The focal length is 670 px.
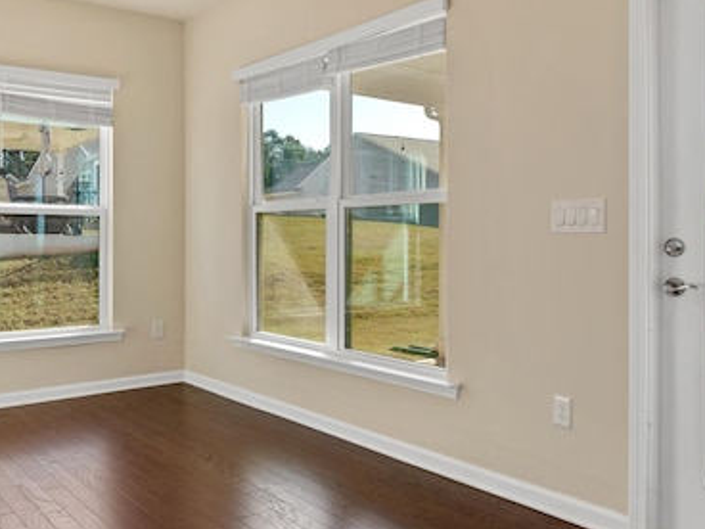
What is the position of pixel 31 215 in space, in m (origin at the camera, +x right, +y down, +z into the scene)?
(-2.11, -0.32, 4.28)

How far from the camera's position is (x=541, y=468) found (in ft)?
8.95

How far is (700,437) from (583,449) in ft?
1.32

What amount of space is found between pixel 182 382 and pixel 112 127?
190 cm

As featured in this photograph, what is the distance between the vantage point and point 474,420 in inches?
117

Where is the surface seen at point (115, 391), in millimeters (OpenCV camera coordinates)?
(-1644, 882, 4581)

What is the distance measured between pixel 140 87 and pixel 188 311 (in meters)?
1.65

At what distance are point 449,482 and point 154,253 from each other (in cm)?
276

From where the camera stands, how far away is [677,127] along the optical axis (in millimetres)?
2362

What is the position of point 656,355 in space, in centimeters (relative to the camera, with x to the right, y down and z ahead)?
(103, 31, 241)

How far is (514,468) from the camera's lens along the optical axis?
9.25 ft

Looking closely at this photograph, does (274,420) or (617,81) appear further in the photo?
(274,420)

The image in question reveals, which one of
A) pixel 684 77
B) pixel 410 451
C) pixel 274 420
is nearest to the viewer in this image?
pixel 684 77

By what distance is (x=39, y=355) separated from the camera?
429cm

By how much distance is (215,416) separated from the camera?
13.2 ft

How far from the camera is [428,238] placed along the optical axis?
329 centimetres

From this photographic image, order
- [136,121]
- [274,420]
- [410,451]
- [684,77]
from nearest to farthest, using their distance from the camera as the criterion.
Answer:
[684,77] → [410,451] → [274,420] → [136,121]

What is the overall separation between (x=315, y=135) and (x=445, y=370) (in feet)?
5.22

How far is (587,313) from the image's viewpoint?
257 cm

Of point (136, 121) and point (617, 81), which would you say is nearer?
point (617, 81)

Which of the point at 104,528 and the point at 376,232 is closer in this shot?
the point at 104,528

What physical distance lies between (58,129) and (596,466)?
377 centimetres

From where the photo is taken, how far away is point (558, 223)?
2640 mm
